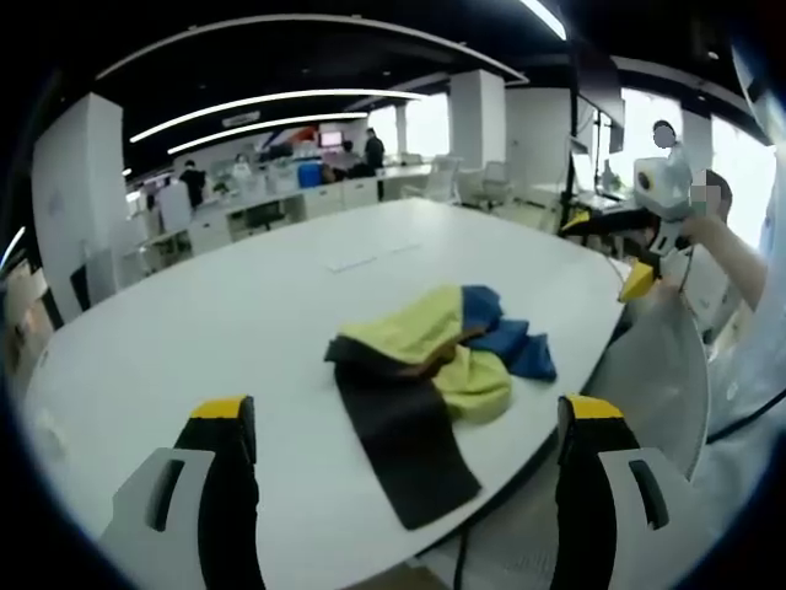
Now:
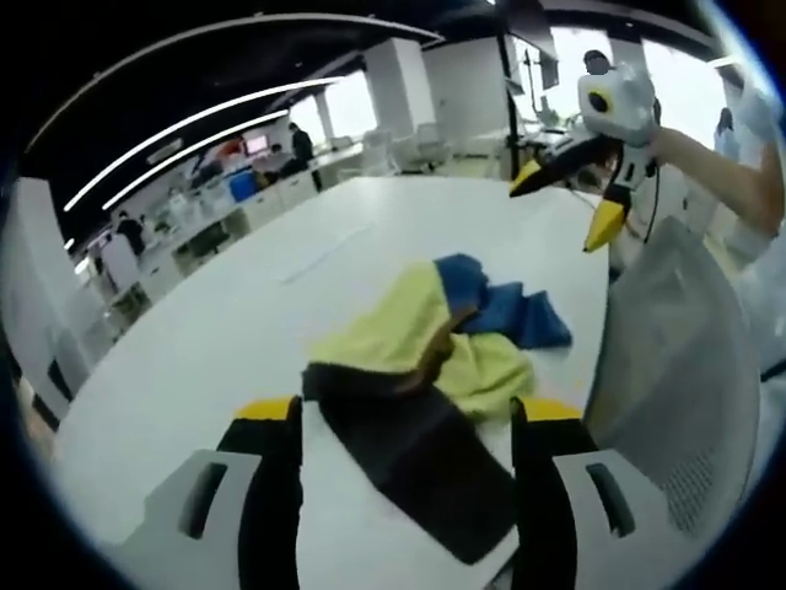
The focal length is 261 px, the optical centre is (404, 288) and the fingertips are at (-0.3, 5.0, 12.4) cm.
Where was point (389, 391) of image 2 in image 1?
[394, 373]
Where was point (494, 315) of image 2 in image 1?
[496, 340]
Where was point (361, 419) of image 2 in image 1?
[364, 387]
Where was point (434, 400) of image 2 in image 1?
[426, 389]
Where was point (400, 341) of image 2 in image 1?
[415, 339]
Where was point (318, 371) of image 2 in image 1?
[343, 343]
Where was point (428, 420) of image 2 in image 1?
[417, 403]
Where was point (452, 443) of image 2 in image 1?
[430, 425]
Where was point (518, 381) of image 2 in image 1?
[497, 393]
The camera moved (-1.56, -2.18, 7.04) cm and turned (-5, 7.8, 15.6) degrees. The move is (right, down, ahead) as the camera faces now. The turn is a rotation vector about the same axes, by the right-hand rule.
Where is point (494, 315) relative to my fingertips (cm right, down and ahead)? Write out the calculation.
Match in image 1: (496, 340)
Lens distortion: too large to triangulate
Estimated depth ≈ 30.2 cm
Right of the camera ≈ 10.9 cm
Down from the camera ≈ 3.2 cm
From the fingertips = (right, down, depth) - fingertips = (10.9, 3.2, 30.2) - (-0.3, 5.0, 12.4) = (11.2, -1.8, 17.8) cm
Is that point where the fingertips would close? no
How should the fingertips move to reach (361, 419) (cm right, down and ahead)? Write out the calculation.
Match in image 1: (364, 387)
Lens distortion: too large to triangulate
Estimated depth ≈ 24.7 cm
Right of the camera ≈ -4.5 cm
Down from the camera ≈ 13.7 cm
From the fingertips = (right, down, depth) - fingertips = (-4.5, 13.7, 24.7) - (-0.3, 5.0, 12.4) = (-4.2, 8.7, 12.3) cm
Is that point where the fingertips would close? no
